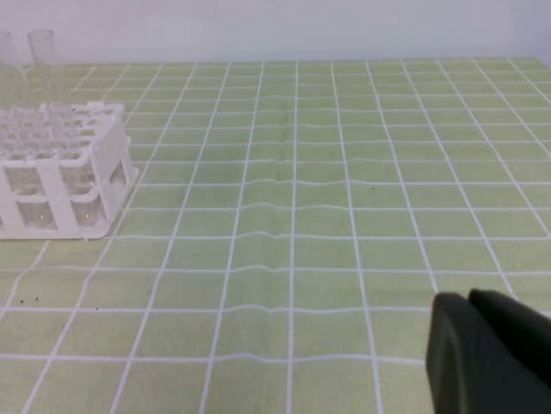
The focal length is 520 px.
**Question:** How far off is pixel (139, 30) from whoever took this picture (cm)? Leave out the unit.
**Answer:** 72.1

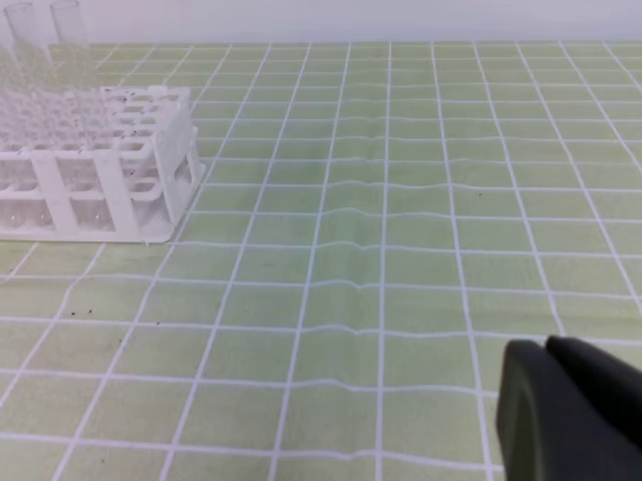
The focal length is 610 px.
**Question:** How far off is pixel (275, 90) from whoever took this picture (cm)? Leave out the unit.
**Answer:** 61.5

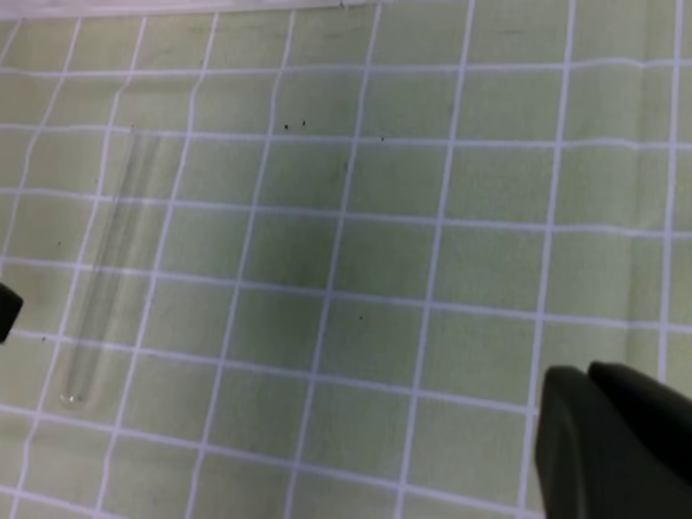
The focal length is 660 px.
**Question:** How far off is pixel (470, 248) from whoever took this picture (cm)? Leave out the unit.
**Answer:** 29.4

